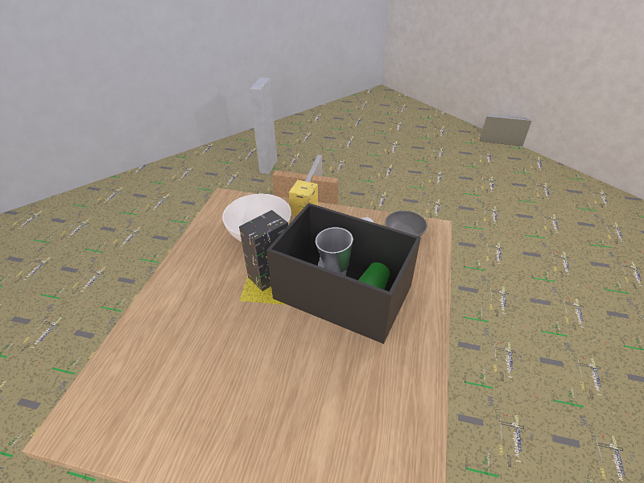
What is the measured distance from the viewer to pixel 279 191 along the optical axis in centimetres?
278.1

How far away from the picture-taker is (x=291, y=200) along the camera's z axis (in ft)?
4.203

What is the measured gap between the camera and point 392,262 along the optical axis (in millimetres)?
1066

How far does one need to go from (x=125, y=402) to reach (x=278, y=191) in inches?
79.91

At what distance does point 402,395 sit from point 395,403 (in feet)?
0.081

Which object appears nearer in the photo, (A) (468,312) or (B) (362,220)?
(B) (362,220)

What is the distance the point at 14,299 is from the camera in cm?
222.4

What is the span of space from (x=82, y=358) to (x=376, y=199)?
6.337 ft

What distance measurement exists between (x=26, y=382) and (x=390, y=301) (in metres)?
1.838

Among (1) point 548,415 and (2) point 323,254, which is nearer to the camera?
(2) point 323,254

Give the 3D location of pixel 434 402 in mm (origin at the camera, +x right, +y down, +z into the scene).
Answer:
(230, 331, 861)

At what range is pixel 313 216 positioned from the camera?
1097 mm

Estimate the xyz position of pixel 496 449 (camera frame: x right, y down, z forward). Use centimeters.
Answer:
(68.1, 81.4, 164.3)

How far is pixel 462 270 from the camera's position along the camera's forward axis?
7.745ft

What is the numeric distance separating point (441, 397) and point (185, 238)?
0.820 m

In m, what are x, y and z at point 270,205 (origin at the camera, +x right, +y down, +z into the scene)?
(-0.159, -0.109, 1.284)

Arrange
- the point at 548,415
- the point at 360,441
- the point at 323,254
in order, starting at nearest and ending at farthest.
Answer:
the point at 360,441
the point at 323,254
the point at 548,415

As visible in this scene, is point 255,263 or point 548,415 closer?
point 255,263

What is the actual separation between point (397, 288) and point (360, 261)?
0.781ft

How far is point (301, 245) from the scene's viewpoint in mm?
1110

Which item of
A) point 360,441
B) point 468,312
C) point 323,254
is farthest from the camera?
point 468,312

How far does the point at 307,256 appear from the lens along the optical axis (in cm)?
117.7

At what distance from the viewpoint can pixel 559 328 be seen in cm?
206.8
